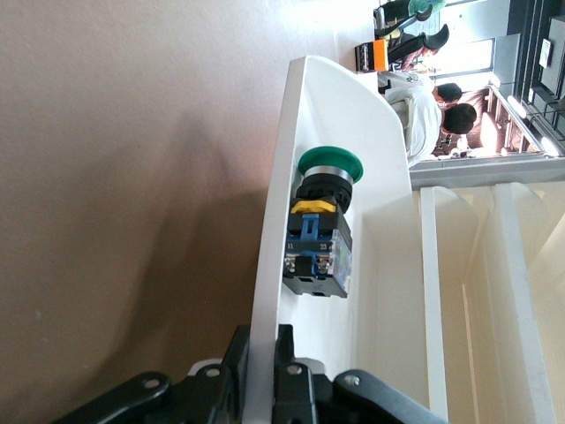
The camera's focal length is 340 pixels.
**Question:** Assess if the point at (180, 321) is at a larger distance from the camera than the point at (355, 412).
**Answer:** yes

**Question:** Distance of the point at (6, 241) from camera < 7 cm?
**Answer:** no

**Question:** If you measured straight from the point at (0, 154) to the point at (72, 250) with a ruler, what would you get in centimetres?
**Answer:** 4.7 cm

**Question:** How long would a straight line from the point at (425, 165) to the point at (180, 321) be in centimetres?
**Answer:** 27.5 cm

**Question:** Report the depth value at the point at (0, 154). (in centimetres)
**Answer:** 12.5 cm

